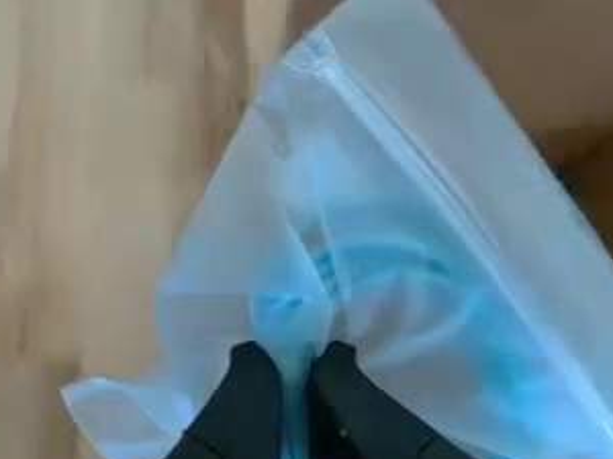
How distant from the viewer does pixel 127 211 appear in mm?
365

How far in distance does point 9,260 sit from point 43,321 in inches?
1.52

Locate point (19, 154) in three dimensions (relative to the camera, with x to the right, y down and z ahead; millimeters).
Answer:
(-160, -42, 357)

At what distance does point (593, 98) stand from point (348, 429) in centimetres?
32.8

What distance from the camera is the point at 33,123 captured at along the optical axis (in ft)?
1.193

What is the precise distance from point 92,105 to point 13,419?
0.180 metres

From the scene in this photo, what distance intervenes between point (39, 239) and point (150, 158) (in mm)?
77

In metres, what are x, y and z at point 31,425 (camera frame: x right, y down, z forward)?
(-0.142, 0.102, 0.324)

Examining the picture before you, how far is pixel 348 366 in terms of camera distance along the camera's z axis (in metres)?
0.098

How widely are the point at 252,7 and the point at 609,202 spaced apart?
240 millimetres

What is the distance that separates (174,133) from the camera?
38.3 cm

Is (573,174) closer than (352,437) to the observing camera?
No

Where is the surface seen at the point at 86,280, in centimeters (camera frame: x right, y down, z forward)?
(-12.0, 2.8, 35.0)

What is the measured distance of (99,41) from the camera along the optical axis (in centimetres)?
38.6

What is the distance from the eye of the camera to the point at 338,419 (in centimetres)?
7.8

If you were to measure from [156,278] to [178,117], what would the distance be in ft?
0.318

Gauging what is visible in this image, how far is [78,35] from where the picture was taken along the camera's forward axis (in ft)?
1.257

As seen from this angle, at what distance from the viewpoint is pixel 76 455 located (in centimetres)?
32.6

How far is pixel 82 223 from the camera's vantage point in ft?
1.171
